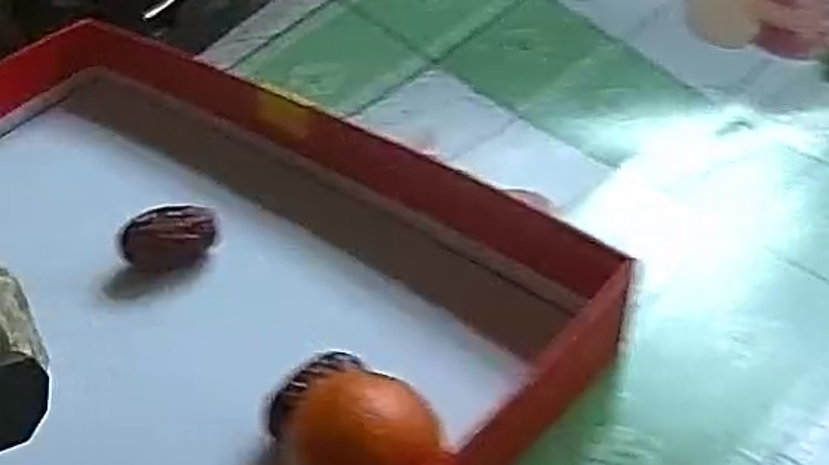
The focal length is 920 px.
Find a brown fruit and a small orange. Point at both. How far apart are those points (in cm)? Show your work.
Brown fruit: pixel (165, 239), depth ≈ 26.7 cm
Small orange: pixel (362, 439), depth ≈ 18.8 cm
Offset across the image ≈ 8.0 cm
Depth offset = 26.7 - 18.8 = 7.9 cm
Total distance = sqrt(offset across the image^2 + depth offset^2) = sqrt(8.0^2 + 7.9^2) = 11.2 cm
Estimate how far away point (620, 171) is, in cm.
30.8
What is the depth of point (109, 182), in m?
0.315
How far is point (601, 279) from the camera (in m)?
0.241
